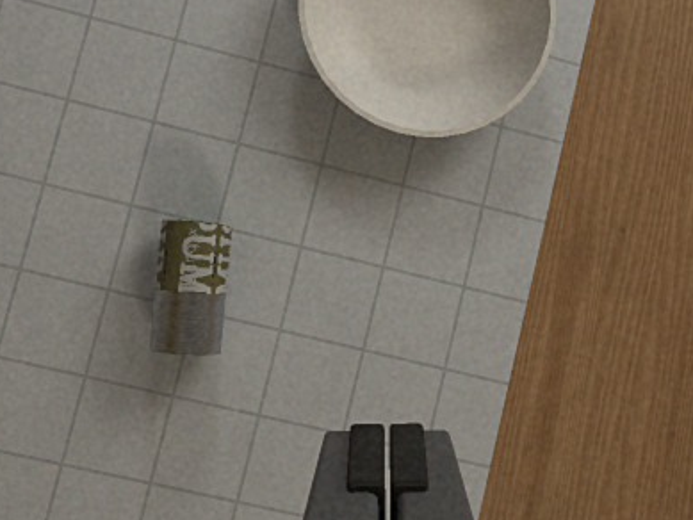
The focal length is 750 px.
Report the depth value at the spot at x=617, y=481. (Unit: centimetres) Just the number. 39.0
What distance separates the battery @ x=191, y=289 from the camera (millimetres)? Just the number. 343
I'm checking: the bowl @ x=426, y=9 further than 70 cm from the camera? Nope
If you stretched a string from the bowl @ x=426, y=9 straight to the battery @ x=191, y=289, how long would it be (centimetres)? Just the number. 18.5
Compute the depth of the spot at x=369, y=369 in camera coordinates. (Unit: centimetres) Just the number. 38.1
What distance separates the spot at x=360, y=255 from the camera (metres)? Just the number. 0.381
